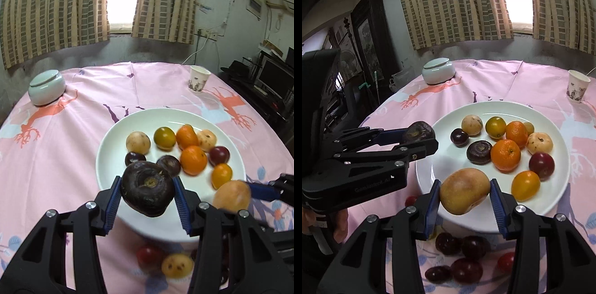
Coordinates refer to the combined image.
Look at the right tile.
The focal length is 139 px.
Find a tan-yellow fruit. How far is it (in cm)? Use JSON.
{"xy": [464, 191], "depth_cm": 10.1}
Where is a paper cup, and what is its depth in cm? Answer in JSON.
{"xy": [577, 86], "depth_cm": 25.8}
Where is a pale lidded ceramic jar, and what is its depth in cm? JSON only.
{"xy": [438, 70], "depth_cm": 46.3}
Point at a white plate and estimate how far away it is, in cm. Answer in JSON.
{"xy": [556, 140], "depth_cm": 20.6}
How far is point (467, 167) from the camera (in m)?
0.23
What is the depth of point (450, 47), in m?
1.00
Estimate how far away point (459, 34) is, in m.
0.78
